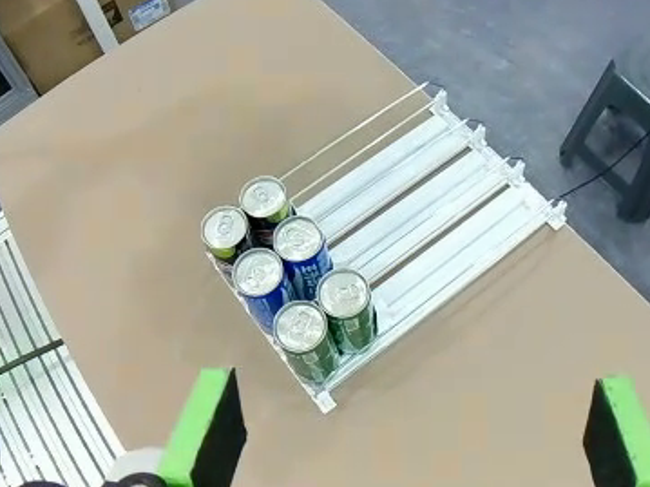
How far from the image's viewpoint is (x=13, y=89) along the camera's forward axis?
1944 millimetres

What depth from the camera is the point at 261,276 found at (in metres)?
0.642

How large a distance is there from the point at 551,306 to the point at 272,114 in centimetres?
46.2

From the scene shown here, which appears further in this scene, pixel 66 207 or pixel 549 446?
pixel 66 207

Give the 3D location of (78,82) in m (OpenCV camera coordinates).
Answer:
(-0.404, -0.254, 0.988)

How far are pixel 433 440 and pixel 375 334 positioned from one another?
13.5 cm

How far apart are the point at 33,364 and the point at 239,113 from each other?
0.497 m

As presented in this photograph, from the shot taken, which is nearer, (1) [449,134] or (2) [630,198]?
(1) [449,134]

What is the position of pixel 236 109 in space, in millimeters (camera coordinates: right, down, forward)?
(-130, -191, 924)

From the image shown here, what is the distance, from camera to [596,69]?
6.454 feet

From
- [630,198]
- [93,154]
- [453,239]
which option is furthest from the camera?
[630,198]

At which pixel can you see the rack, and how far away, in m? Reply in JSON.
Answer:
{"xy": [431, 192], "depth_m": 0.819}

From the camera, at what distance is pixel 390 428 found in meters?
0.701

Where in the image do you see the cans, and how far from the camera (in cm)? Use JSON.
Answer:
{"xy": [279, 285], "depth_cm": 64.0}

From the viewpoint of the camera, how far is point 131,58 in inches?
39.17

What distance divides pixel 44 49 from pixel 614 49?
1.932 m

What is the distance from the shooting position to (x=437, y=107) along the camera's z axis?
874 mm

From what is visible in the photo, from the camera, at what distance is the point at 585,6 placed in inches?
82.62

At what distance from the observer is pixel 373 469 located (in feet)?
2.242
